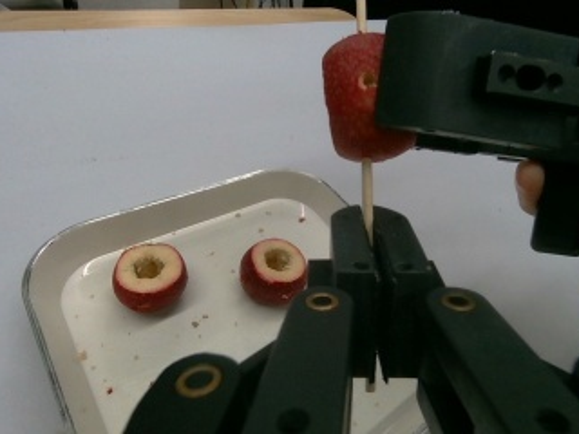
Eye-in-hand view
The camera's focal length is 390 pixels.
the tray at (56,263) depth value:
6.9 inches
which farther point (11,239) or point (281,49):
point (281,49)
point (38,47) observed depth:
12.6 inches
